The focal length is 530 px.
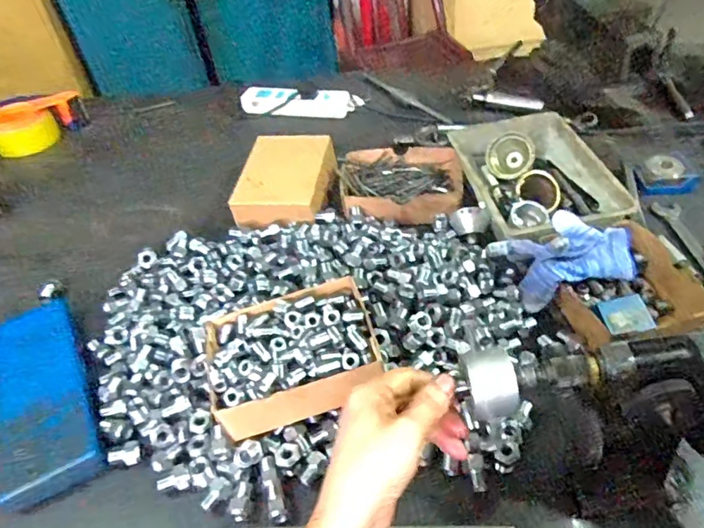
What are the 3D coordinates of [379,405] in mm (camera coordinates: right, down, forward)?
(18, 90, 338)

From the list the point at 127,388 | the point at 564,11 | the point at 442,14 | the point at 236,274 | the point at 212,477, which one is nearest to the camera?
the point at 212,477

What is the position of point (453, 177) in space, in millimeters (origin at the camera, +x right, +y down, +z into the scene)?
(153, -131, 791)

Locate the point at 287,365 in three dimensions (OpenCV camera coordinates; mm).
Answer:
(-58, 91, 479)

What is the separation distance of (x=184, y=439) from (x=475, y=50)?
198.6cm

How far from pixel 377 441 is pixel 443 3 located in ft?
6.579

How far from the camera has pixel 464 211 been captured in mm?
697

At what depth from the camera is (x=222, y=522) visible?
465 mm

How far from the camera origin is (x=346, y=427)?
340mm

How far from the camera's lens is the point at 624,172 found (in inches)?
30.01

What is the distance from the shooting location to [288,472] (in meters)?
0.488

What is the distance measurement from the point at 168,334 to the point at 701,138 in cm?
86.3

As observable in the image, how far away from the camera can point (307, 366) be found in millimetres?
472

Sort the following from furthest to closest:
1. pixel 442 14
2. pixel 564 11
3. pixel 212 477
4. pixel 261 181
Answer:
pixel 442 14, pixel 564 11, pixel 261 181, pixel 212 477

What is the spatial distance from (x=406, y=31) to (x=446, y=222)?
1.462 meters

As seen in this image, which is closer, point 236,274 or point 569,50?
point 236,274

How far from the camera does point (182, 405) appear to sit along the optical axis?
52.6 cm

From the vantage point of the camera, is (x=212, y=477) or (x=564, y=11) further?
(x=564, y=11)

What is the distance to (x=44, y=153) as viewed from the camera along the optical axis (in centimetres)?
102.2

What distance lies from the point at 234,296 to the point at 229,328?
11.0 centimetres

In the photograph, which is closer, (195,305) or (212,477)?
(212,477)

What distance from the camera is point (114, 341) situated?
0.611 metres

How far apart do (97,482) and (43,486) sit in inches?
1.86
